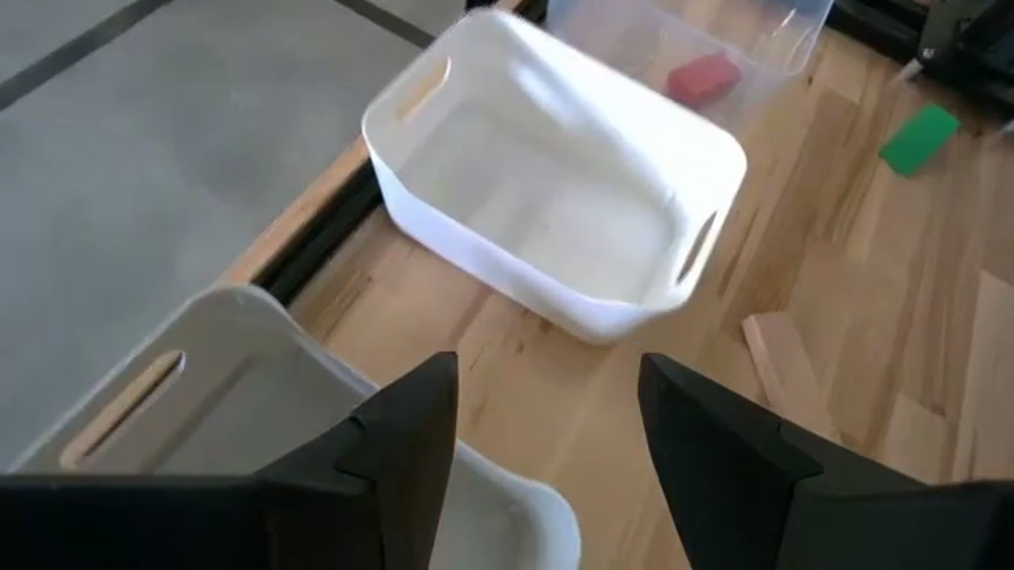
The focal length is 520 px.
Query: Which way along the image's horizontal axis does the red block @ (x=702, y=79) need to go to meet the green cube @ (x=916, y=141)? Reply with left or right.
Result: right
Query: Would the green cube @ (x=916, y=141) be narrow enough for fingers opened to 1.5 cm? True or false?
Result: false
